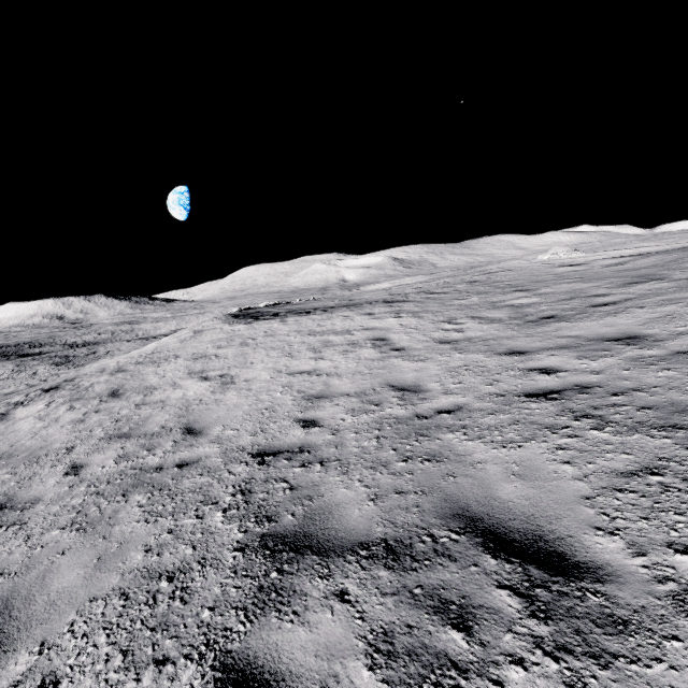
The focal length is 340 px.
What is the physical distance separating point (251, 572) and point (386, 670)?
1.35 m

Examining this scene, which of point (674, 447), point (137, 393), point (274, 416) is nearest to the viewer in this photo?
point (674, 447)

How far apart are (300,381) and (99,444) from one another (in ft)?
14.0

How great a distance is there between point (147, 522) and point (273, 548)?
179 centimetres

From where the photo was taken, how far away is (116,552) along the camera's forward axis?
3418mm

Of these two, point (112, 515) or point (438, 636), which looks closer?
point (438, 636)

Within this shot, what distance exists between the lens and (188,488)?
14.7 feet

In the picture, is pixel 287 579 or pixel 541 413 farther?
pixel 541 413

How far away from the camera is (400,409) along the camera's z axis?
5758 mm

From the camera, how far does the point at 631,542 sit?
2.31 m

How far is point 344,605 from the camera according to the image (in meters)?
2.31

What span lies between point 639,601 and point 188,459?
5.44 metres

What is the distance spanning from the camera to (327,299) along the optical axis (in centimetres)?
3172

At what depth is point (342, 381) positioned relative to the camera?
7730mm

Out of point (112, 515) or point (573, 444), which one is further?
point (112, 515)

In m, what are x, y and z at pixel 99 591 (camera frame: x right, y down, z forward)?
(-2.07, 2.10, 2.91)

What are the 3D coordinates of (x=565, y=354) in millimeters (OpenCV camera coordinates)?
(4079, 188, 6320)

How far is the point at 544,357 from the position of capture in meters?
6.41

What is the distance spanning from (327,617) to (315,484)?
1.72 meters

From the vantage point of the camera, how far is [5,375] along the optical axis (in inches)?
1865

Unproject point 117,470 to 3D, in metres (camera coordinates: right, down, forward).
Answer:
(-3.68, 2.06, 5.60)

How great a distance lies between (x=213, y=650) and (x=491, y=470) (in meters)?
2.77

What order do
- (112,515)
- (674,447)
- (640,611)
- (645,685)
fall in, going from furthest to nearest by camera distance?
1. (112,515)
2. (674,447)
3. (640,611)
4. (645,685)
